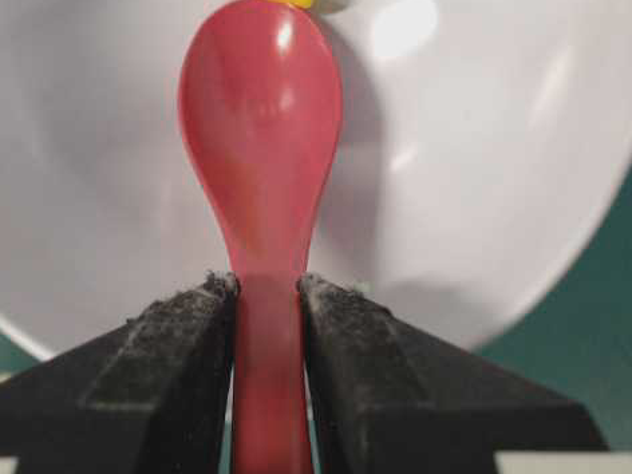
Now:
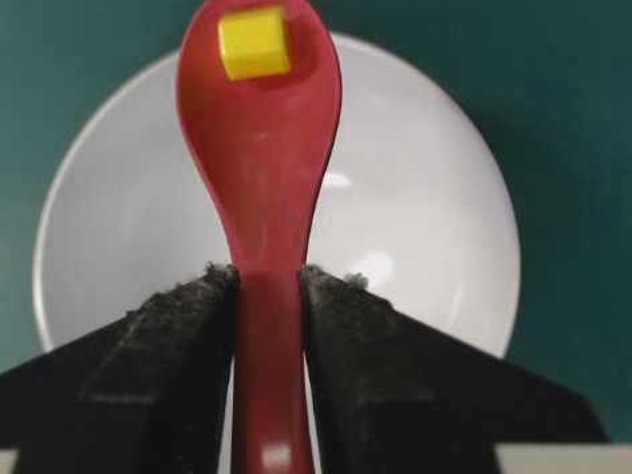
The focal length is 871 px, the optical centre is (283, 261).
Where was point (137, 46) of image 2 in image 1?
out of view
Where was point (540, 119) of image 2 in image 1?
out of view
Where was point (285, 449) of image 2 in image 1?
moved
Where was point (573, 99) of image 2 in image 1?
out of view
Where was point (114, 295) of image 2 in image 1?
[18, 29]
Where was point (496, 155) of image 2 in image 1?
out of view
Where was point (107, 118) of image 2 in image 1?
out of view
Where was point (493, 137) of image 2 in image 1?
out of view
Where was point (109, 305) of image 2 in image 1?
[10, 46]
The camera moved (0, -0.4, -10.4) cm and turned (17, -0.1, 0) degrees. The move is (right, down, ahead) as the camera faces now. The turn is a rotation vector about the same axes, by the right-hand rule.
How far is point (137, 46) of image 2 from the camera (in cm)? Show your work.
In image 1: out of view, so can't triangulate
Depth ~ 35.5 cm
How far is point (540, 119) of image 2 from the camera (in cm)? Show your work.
In image 1: out of view, so can't triangulate
Depth ~ 32.7 cm
